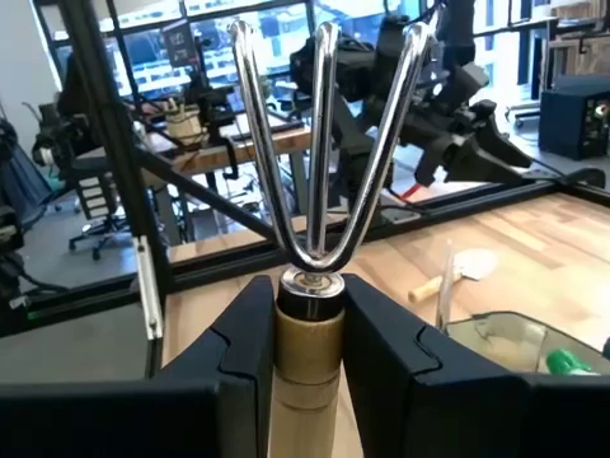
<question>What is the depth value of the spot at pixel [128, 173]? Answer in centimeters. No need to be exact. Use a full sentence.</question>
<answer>The range from the camera to the spot at pixel [128, 173] is 57 cm.</answer>
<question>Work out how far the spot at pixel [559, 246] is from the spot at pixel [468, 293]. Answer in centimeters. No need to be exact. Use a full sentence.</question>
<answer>A straight line from the spot at pixel [559, 246] to the spot at pixel [468, 293] would be 18 cm long.</answer>
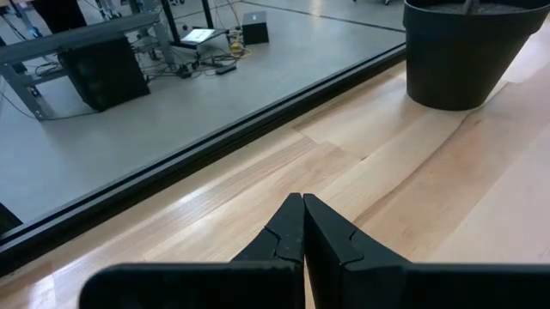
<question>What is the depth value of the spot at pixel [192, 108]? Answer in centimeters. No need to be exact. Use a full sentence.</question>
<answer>The range from the camera to the spot at pixel [192, 108] is 218 cm.</answer>
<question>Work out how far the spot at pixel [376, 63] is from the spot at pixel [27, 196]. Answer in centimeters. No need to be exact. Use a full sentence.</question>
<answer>A straight line from the spot at pixel [376, 63] to the spot at pixel [27, 196] would be 203 cm long.</answer>
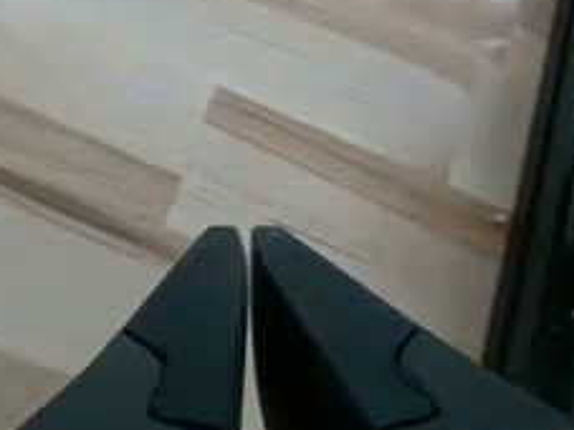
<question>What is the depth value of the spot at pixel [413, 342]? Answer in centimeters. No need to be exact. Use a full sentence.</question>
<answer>The range from the camera to the spot at pixel [413, 342] is 8 cm.</answer>
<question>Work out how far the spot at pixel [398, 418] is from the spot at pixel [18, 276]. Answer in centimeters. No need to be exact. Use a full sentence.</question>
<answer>A straight line from the spot at pixel [398, 418] to the spot at pixel [18, 276] would be 16 cm long.</answer>
